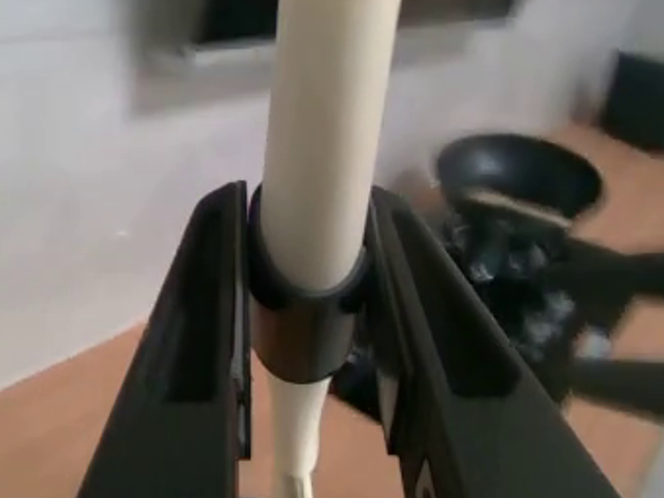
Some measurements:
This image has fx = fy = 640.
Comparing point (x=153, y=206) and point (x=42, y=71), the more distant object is point (x=153, y=206).
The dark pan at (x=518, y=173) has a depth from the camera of 111.9 centimeters.
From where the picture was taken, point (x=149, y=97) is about 73.1 centimeters away.
